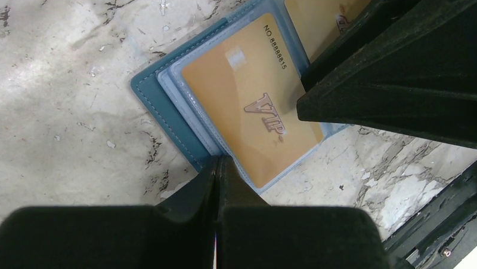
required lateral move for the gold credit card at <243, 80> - right
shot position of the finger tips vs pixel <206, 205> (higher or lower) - higher
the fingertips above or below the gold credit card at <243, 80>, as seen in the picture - below
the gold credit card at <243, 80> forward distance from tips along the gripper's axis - 2.5 cm
